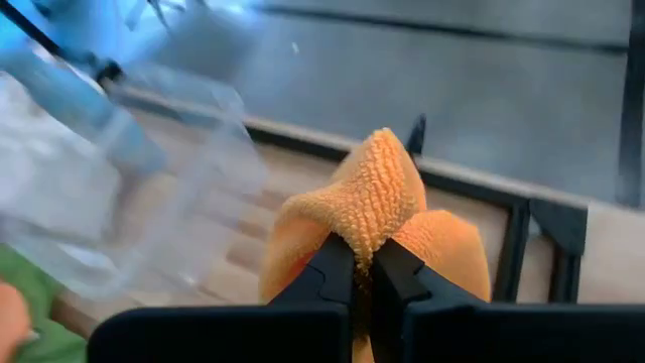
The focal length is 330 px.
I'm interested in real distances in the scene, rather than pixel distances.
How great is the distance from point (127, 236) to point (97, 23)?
2755 mm

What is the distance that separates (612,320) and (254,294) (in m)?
0.429

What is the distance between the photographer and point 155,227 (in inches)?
12.46

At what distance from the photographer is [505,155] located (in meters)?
1.399

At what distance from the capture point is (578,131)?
138.6 cm

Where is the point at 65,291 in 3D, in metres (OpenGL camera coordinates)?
(-0.381, -0.158, -0.469)

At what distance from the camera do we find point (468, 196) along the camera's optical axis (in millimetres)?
431

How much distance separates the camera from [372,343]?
8.5cm

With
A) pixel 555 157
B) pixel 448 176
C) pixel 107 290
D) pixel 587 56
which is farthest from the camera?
pixel 587 56

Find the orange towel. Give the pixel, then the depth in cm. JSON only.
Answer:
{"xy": [375, 206], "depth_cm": 9.4}

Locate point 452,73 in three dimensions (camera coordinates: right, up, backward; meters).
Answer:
(0.631, 0.560, -1.658)

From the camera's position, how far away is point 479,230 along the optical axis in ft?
1.358

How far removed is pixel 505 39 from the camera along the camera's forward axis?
169.9 centimetres

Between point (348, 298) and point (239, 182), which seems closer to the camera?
point (348, 298)

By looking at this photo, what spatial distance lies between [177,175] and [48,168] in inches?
8.45

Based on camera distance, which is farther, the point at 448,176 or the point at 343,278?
the point at 448,176

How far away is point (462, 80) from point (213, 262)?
1566 mm

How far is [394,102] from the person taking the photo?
5.389 ft
